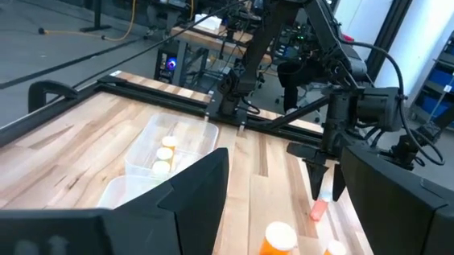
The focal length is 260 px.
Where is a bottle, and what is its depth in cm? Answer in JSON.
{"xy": [319, 209], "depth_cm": 52.7}
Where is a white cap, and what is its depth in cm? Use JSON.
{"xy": [279, 233], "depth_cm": 38.2}
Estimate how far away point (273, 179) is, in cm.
61.4
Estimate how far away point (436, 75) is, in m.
5.00
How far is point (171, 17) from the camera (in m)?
3.59
